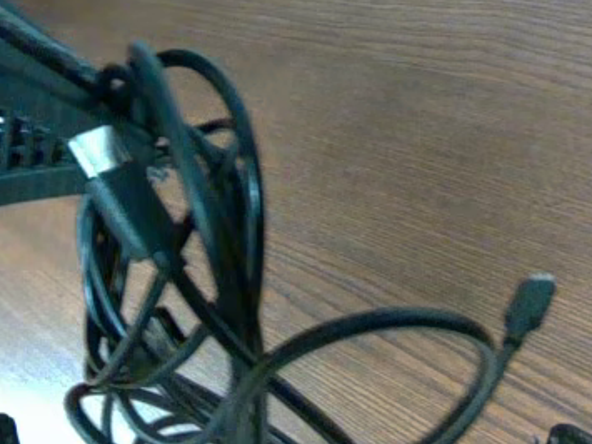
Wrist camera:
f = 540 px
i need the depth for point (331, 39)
~37.8 centimeters
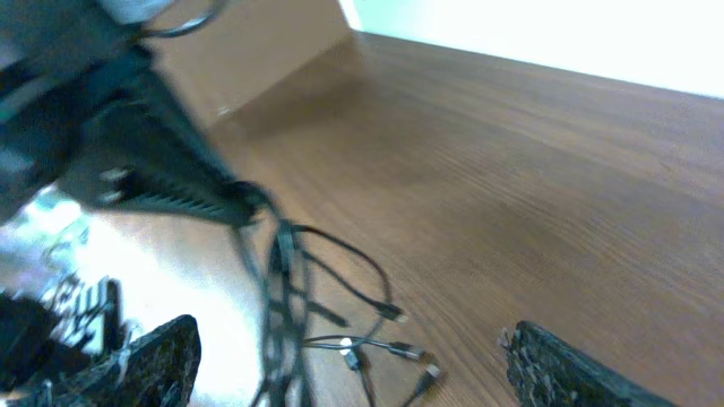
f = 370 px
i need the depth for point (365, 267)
~42.8 centimeters
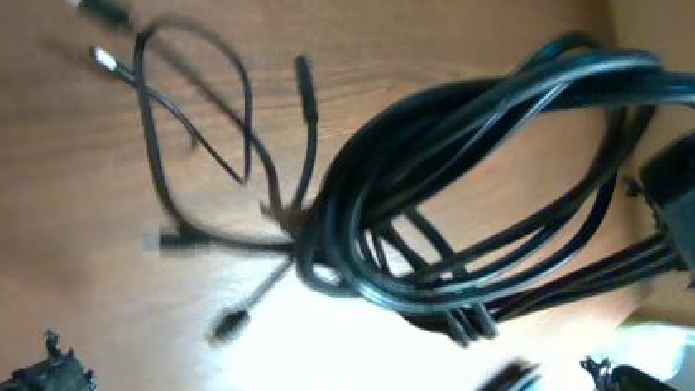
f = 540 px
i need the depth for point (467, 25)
~54.5 centimeters
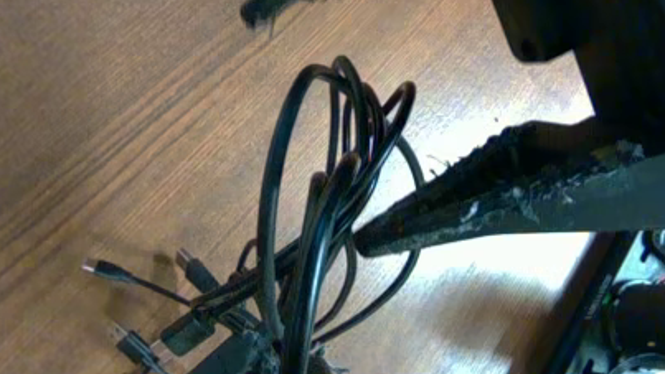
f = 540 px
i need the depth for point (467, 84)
~44.9 centimeters
